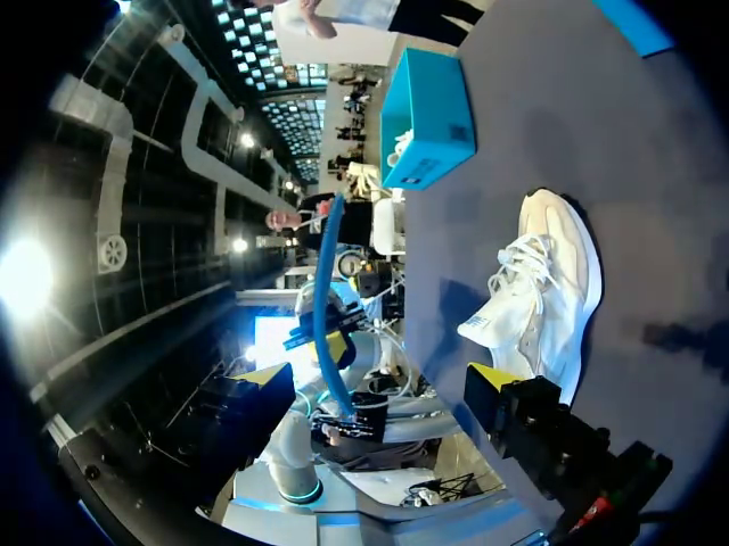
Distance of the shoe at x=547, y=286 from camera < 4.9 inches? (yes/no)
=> no
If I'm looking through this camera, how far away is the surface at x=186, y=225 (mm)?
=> Depth: 3821 millimeters.
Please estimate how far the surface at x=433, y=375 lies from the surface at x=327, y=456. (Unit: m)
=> roughly 2.751 meters
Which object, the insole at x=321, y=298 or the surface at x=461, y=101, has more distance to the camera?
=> The surface at x=461, y=101.
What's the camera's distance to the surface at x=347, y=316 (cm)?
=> 35.2 centimeters from the camera.
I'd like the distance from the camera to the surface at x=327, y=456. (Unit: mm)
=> I'd say 2432 millimeters.
